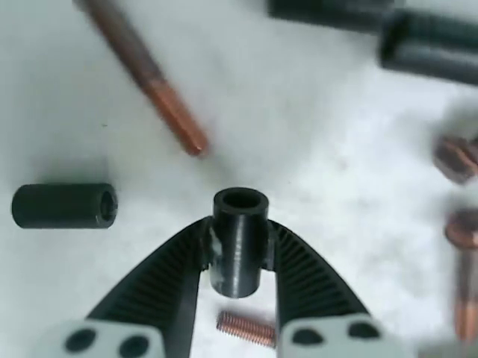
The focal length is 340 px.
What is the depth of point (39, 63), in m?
0.114
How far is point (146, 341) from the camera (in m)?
0.073
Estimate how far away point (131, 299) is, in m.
0.088
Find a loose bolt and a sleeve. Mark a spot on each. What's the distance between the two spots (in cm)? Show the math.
Loose bolt: at (142, 71), depth ≈ 10.4 cm
Sleeve: at (240, 250), depth ≈ 10.8 cm
Difference in the image plane ≈ 6.4 cm
Depth difference = 10.8 - 10.4 = 0.4 cm
Straight-line distance = √(difference in the image plane² + depth difference²) = √(6.4² + 0.4²) = 6.4 cm
